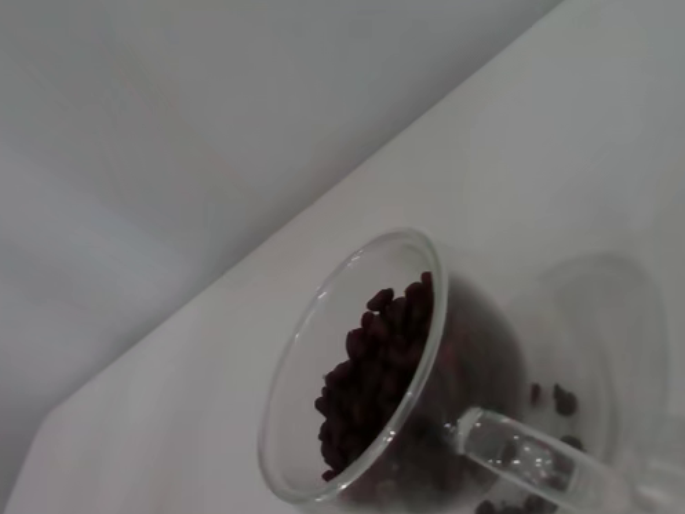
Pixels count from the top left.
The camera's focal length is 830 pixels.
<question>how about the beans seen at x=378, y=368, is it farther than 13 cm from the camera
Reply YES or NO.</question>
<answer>YES.</answer>
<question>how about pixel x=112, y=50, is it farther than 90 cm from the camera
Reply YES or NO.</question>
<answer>NO.</answer>
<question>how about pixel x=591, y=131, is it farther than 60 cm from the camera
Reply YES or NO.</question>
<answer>NO.</answer>
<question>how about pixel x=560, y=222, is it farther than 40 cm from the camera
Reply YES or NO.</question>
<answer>NO.</answer>
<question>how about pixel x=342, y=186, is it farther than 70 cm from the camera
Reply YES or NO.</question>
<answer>NO.</answer>
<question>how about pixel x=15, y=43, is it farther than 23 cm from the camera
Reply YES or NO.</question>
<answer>YES.</answer>
